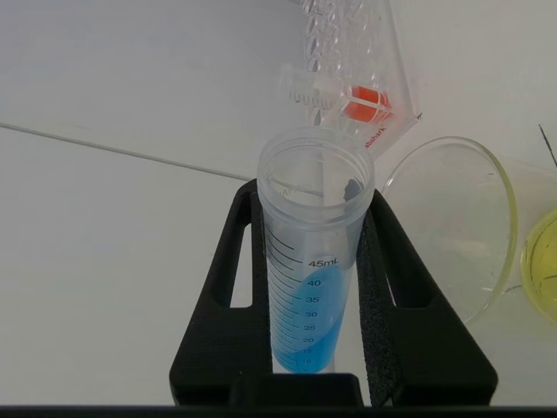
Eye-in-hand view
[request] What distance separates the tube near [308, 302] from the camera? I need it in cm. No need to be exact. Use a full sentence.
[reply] The camera is separated from the tube near [308, 302] by 13 centimetres.
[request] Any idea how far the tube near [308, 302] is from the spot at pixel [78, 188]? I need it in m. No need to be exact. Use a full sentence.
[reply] The tube near [308, 302] and the spot at pixel [78, 188] sit about 0.35 metres from each other.
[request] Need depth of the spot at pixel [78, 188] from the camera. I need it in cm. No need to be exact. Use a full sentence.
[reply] Seen from the camera, the spot at pixel [78, 188] lies at a depth of 39 centimetres.
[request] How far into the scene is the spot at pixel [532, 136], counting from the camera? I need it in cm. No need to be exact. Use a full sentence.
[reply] Along the camera's viewing axis, the spot at pixel [532, 136] is 24 centimetres out.
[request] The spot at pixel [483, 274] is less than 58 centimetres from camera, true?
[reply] Yes.
